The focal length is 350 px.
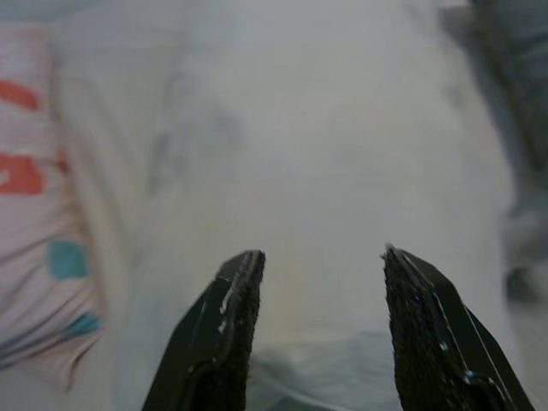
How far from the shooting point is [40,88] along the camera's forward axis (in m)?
0.560

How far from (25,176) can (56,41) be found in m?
0.528

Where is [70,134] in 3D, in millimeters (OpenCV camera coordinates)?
(-345, -122, 579)

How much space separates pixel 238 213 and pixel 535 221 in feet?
1.214

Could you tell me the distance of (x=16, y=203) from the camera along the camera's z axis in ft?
1.312

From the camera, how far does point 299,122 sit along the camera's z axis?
28.6 cm

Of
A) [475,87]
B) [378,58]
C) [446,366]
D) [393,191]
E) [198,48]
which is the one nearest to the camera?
[446,366]

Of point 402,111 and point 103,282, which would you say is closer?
point 402,111

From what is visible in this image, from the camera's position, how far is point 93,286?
16.27 inches

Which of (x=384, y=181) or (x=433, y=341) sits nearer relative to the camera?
(x=433, y=341)

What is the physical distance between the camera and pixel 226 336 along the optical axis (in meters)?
0.073

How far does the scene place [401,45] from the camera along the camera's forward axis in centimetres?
33.5

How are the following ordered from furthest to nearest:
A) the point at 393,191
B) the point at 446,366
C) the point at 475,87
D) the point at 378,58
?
the point at 475,87, the point at 378,58, the point at 393,191, the point at 446,366

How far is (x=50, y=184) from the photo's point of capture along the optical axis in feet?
1.460

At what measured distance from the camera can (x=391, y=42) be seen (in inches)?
13.20

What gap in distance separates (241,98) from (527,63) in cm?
35.8

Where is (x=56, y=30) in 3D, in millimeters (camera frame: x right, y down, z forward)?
(-516, -415, 810)

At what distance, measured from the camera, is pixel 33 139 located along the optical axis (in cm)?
47.1

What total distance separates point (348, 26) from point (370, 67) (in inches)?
2.55

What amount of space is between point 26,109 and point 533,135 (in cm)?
67.5

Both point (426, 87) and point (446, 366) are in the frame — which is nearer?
point (446, 366)

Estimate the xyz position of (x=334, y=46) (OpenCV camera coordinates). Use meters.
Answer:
(0.054, -0.153, 0.328)

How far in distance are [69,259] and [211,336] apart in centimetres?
40.5
